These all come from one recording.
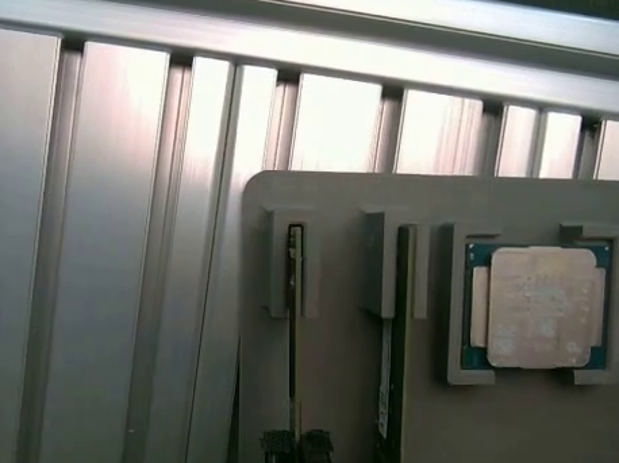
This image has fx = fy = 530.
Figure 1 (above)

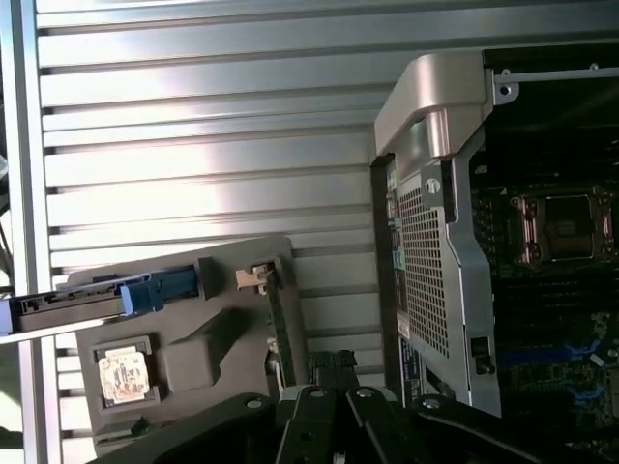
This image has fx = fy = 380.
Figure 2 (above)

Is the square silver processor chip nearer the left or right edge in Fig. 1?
right
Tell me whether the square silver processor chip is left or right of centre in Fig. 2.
left
